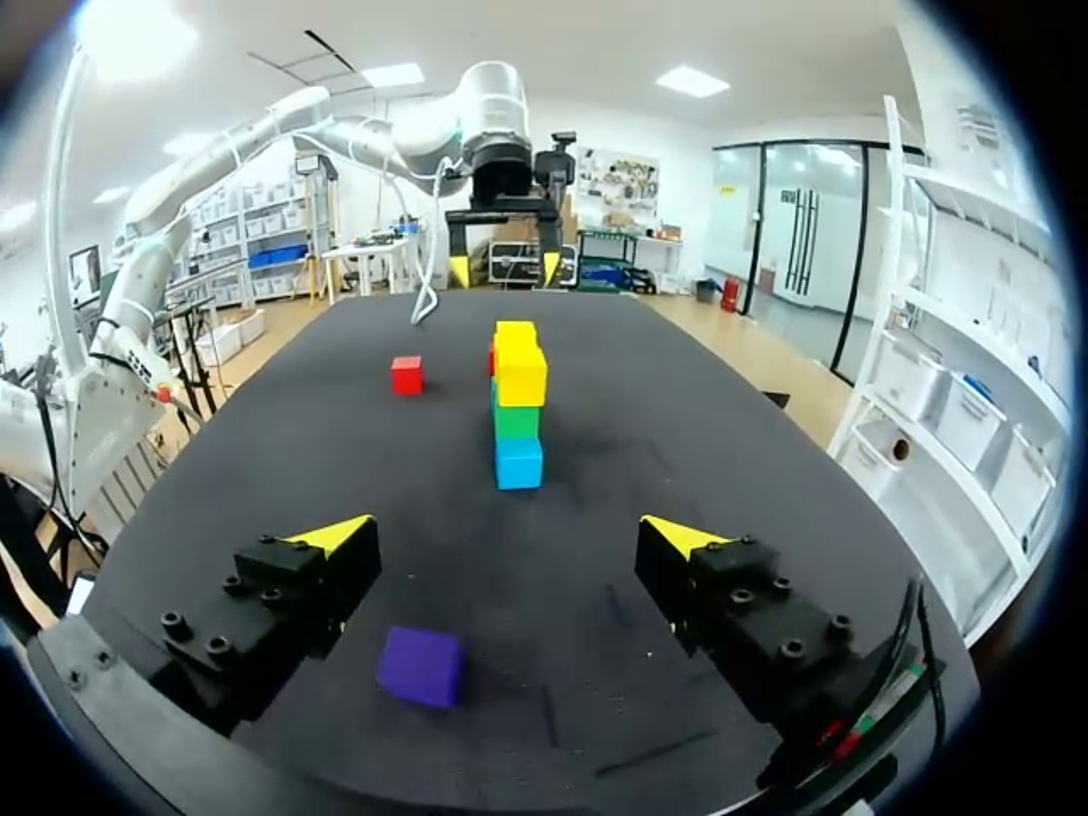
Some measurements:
Using a heat-style depth colormap where near is light and far is dark, would the yellow cube near (519, 364) or the red cube near (405, 369) be the lighter patch? Answer the yellow cube near (519, 364) or the red cube near (405, 369).
the yellow cube
In top-left-origin pixel coordinates, is the y of the purple cube near (420, 663) minus the y of the red cube near (405, 369) negative or positive?
positive
In the OpenGL convention, where the camera looks down the negative z axis, which object has the more negative z value, the purple cube near (420, 663) or the yellow cube near (519, 364)?
the yellow cube
